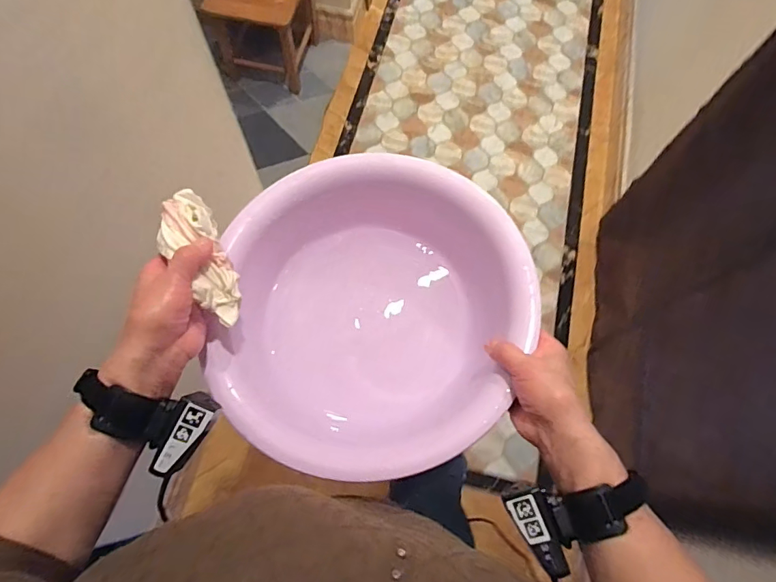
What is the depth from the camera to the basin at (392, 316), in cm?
52.6
